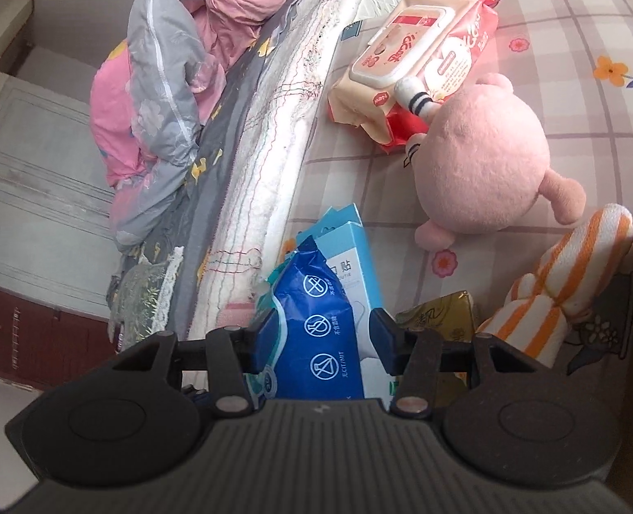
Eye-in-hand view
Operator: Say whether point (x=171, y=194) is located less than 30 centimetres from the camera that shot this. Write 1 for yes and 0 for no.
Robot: 0
